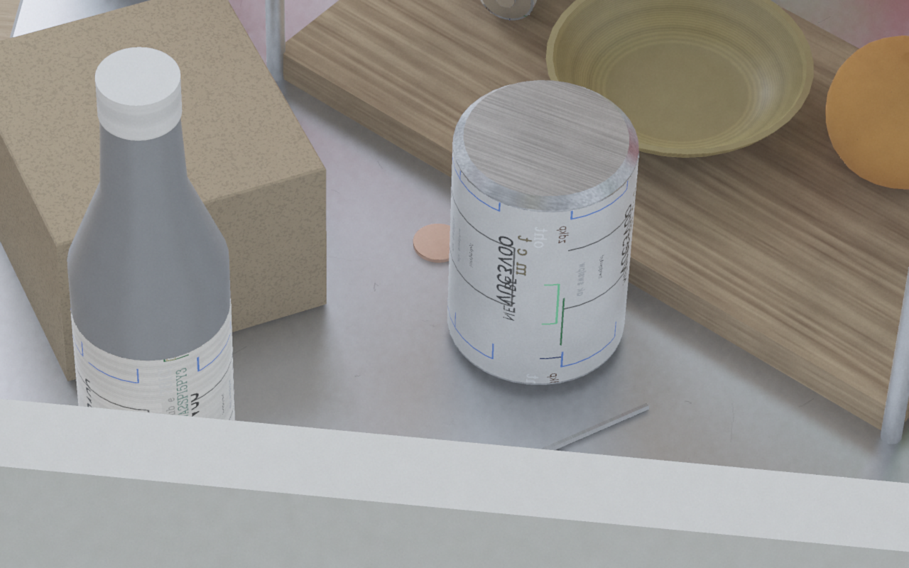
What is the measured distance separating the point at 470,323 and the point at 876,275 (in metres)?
0.177

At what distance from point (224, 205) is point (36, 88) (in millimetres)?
101

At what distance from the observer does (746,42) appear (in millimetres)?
1567

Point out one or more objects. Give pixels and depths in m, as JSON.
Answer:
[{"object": "can", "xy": [540, 231], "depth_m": 1.385}]

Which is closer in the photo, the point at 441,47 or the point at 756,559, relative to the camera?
the point at 756,559

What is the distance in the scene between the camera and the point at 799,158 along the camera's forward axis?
5.020 ft

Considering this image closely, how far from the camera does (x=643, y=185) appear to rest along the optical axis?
1.516 metres

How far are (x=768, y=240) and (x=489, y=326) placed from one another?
5.45 inches

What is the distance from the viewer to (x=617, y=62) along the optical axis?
61.55 inches

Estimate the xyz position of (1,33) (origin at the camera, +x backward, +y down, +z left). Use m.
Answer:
(-2.903, -0.206, 0.373)

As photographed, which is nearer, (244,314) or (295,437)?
(295,437)

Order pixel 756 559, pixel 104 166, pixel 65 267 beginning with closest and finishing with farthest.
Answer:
pixel 756 559
pixel 104 166
pixel 65 267

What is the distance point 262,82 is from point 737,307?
0.218 m

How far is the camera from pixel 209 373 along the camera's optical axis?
1326mm

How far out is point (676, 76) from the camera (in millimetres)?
1558

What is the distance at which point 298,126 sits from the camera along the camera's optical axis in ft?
4.731

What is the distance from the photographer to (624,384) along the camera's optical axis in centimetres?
145.8

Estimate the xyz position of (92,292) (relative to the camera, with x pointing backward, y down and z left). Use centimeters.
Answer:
(-129.2, 0.3, 13.2)
